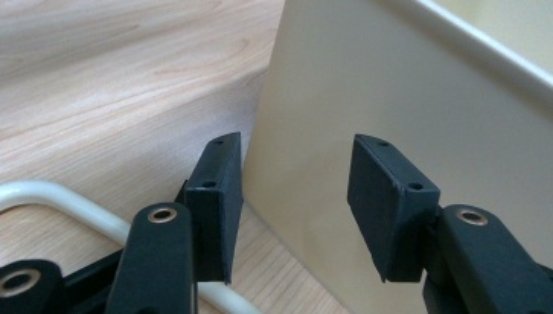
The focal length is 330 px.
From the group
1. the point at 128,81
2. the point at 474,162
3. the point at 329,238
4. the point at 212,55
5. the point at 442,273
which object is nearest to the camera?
the point at 442,273

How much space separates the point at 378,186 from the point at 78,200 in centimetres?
14.1

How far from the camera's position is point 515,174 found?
3.36 inches

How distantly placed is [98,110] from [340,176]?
0.164 metres

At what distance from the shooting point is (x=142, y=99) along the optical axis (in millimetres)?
226

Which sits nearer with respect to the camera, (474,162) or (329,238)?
(474,162)

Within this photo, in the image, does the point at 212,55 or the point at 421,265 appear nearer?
the point at 421,265

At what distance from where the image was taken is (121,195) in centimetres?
18.0

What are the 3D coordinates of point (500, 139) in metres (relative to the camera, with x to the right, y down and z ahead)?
(0.056, -0.004, 0.085)

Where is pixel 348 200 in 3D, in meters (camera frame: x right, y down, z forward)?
(0.023, 0.014, 0.108)

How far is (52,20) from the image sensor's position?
0.249 meters

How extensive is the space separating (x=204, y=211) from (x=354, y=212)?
0.048m

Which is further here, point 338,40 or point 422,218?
point 338,40

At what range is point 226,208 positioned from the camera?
0.079 metres

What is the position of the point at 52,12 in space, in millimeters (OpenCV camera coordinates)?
(-179, -115, 255)

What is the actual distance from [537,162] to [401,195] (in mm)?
36

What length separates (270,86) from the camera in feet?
0.478

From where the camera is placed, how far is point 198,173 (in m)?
0.082

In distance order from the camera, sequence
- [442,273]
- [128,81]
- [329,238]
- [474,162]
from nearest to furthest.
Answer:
[442,273] < [474,162] < [329,238] < [128,81]

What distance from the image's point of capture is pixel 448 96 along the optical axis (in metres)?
0.089

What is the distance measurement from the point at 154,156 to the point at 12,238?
0.263 feet

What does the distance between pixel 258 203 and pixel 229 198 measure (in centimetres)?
10.8

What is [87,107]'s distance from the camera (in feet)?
0.687
